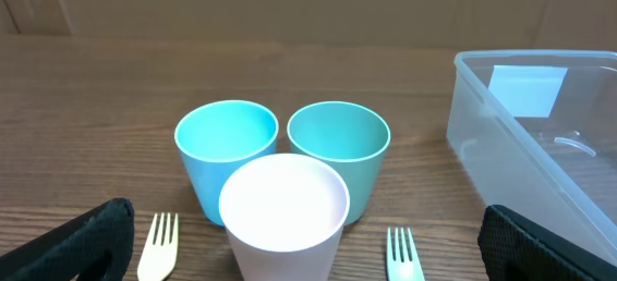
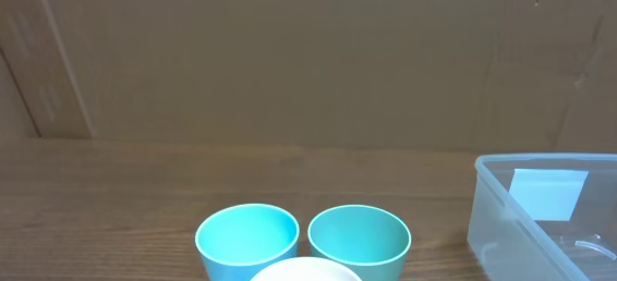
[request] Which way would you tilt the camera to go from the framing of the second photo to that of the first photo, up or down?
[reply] Down.
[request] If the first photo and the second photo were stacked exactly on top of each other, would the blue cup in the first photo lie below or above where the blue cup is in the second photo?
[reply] Above.
